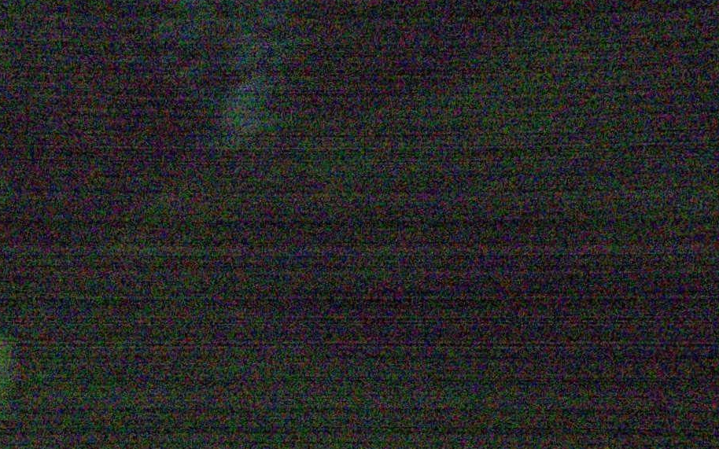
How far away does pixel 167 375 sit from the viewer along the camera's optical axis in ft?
36.7

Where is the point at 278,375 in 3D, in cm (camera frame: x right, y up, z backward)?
(-96, -170, -891)

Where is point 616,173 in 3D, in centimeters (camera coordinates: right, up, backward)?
(220, 40, -700)

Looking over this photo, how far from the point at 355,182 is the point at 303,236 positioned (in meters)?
3.40

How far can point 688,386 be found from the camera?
24.3 ft

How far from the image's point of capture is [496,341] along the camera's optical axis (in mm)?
8622

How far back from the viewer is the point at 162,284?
11.9 metres

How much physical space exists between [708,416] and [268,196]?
23.7ft

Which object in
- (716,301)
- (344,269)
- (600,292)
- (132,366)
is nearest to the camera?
(716,301)

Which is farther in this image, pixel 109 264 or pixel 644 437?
pixel 109 264

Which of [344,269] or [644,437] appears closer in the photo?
[644,437]

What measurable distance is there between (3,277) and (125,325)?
4756mm

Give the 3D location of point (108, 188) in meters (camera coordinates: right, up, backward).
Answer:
(-6.27, 0.88, -19.09)

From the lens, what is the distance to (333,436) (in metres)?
7.65

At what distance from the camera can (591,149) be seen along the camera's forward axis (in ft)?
22.1

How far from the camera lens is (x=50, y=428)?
34.9ft

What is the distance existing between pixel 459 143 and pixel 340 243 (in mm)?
2137

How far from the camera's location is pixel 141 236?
14.7 meters

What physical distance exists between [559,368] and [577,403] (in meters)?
0.77

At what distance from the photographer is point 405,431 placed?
7641mm

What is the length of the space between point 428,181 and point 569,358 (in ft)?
7.74

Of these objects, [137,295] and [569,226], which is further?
[137,295]

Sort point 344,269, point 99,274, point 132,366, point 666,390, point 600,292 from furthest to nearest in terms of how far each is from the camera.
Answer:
point 99,274
point 132,366
point 344,269
point 666,390
point 600,292
